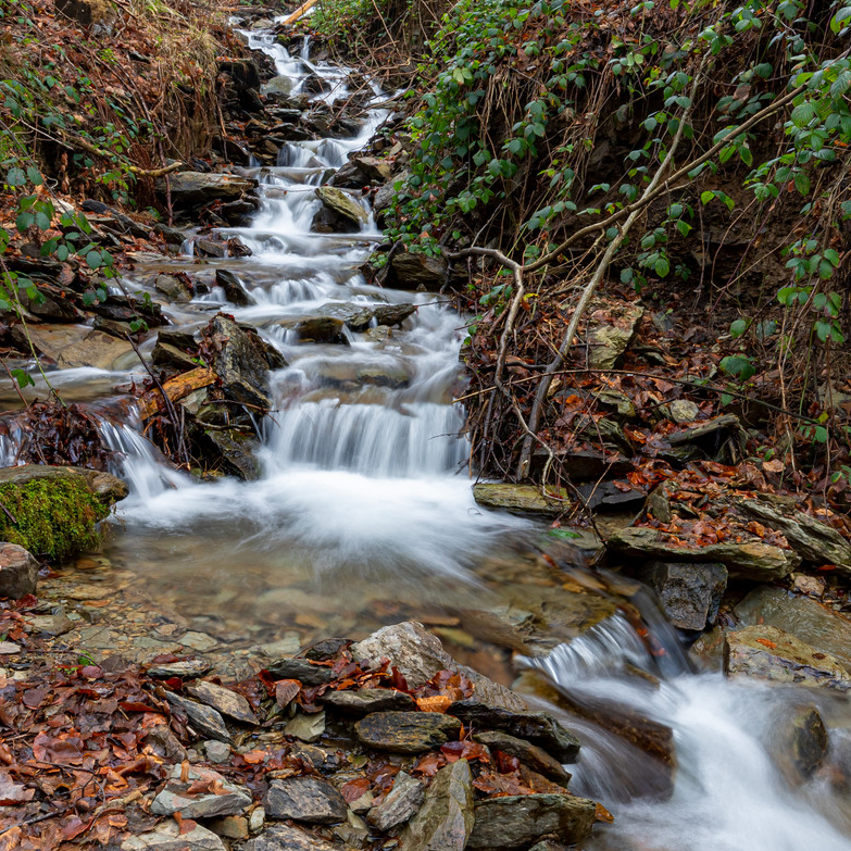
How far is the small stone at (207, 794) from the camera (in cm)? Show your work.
Endpoints: (161, 790), (252, 801)
True size: about 31.0 cm
Apparent size = sqrt((252 - 161)^2 + (801 - 790)^2) = 92 px
Focal length: about 830 px
Distance = focal length * true size / apparent size = 830 * 31.0 / 92 = 279.7 cm
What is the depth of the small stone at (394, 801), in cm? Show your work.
Endpoints: (419, 778), (378, 830)
True size: about 24.4 cm
Apparent size = sqrt((419 - 378)^2 + (830 - 778)^2) = 66 px
Distance = focal length * true size / apparent size = 830 * 24.4 / 66 = 306.8 cm
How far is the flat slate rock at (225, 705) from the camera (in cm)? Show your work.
Endpoints: (188, 684), (257, 723)
True size: about 32.1 cm
Apparent size = sqrt((257 - 188)^2 + (723 - 684)^2) = 79 px
Distance = focal length * true size / apparent size = 830 * 32.1 / 79 = 337.3 cm
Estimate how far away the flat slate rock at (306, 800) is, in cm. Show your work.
Endpoints: (265, 796), (348, 806)
True size: about 29.7 cm
Apparent size = sqrt((348 - 265)^2 + (806 - 796)^2) = 84 px
Distance = focal length * true size / apparent size = 830 * 29.7 / 84 = 293.5 cm
